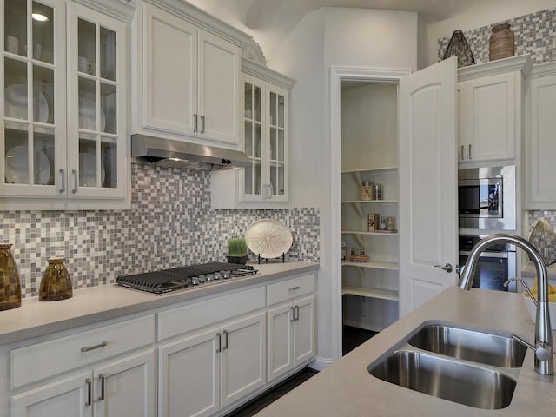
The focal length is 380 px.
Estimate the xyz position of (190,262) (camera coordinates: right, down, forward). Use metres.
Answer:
(-0.64, 0.40, 2.78)

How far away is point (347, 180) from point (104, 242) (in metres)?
2.68

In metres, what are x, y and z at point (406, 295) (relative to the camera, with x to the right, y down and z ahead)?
(1.00, 0.68, 2.98)

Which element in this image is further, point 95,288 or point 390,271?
point 390,271

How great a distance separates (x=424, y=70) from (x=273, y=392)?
261 cm

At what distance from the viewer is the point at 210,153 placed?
243 centimetres

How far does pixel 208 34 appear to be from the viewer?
246 centimetres

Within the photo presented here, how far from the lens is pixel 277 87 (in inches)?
128

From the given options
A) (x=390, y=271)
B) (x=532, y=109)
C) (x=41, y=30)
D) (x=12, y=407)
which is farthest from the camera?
(x=390, y=271)

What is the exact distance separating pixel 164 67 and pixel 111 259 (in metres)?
1.17

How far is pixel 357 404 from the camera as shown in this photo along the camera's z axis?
0.88m

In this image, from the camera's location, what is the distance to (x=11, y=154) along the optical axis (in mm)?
1672

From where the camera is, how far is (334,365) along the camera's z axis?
111 cm

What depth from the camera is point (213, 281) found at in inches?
89.7

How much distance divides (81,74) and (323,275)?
7.22 feet

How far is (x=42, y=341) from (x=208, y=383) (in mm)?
998

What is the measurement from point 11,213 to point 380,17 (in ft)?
9.72

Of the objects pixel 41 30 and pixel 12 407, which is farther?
pixel 41 30

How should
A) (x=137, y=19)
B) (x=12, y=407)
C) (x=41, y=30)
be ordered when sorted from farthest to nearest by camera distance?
(x=137, y=19) > (x=41, y=30) > (x=12, y=407)

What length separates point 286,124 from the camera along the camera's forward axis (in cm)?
334

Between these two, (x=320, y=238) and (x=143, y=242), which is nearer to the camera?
(x=143, y=242)

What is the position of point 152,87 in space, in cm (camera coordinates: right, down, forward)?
(-70, -68, 214)

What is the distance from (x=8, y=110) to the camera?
5.47ft
